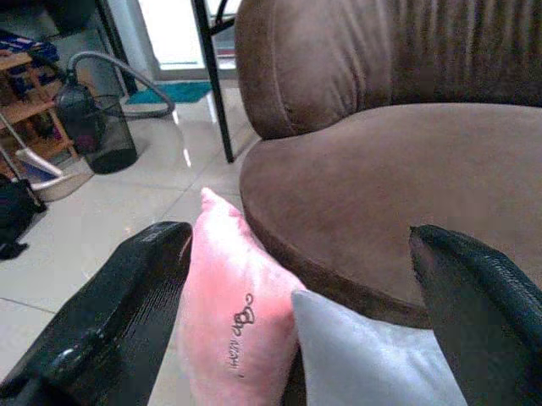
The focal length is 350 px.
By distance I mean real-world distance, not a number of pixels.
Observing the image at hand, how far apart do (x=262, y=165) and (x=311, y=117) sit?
0.14 metres

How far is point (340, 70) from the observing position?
2.150 feet

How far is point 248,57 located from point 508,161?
0.43m

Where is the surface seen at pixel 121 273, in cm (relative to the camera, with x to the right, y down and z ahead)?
(-3.1, 1.4, 6.9)

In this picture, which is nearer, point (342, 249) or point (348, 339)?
point (348, 339)

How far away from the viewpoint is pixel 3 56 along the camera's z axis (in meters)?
1.26

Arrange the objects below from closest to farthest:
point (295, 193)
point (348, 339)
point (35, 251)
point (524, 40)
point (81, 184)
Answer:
point (348, 339)
point (295, 193)
point (524, 40)
point (35, 251)
point (81, 184)

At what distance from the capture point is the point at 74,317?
0.06m

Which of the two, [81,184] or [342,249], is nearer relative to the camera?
[342,249]

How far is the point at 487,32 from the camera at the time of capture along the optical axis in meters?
0.64

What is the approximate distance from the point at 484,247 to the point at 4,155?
1.45 m

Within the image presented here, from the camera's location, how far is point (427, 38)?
26.36 inches

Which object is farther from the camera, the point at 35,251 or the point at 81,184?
the point at 81,184

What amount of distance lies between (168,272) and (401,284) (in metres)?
0.35

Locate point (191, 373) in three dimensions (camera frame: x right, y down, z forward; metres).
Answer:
(-0.134, 0.274, 0.553)

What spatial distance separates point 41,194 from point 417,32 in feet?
4.18

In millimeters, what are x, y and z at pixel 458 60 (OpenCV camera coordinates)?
(358, -280, 670)

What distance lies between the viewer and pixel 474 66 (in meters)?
0.67

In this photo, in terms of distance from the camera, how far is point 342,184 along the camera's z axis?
0.47m

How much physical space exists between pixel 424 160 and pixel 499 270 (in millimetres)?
449

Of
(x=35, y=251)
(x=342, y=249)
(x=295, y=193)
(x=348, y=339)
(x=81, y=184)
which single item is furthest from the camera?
(x=81, y=184)

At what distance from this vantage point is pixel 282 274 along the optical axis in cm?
43.6

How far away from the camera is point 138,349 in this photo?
0.07 meters
